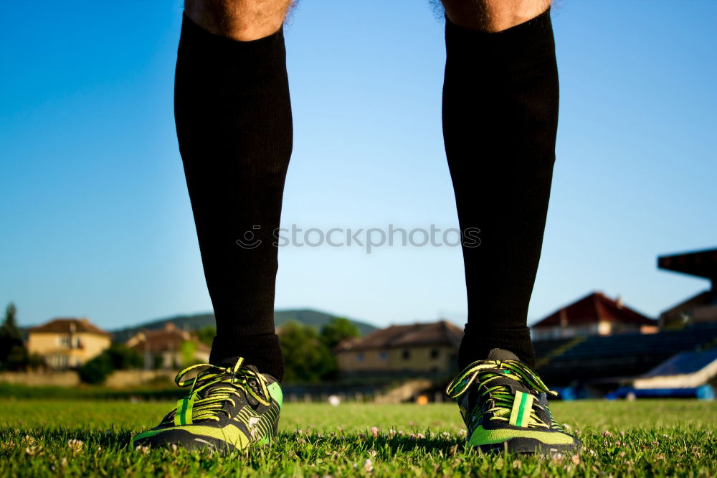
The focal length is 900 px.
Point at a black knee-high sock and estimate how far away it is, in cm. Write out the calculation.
Location: (234, 179)
Endpoints: (226, 39), (252, 363)
Span in the image = √((252 - 226)² + (363 - 39)²) = 325 px
True span ≈ 36.5 cm
Depth = focal length · true span / span in the image = 900 · 36.5 / 325 = 101.1 cm
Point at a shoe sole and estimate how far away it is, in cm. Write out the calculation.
Location: (529, 447)
Endpoints: (479, 446), (579, 448)
Span in the image = √((579 - 479)² + (448 - 446)²) = 100 px
True span ≈ 10.0 cm
Depth = focal length · true span / span in the image = 900 · 10.0 / 100 = 90.0 cm
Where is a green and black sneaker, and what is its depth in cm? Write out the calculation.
Location: (219, 409)
Endpoints: (132, 439), (279, 389)
Span in the image = √((279 - 132)² + (439 - 389)²) = 155 px
True span ≈ 16.6 cm
Depth = focal length · true span / span in the image = 900 · 16.6 / 155 = 96.4 cm
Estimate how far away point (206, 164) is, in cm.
100.2
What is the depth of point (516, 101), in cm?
100.1
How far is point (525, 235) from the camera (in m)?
1.007
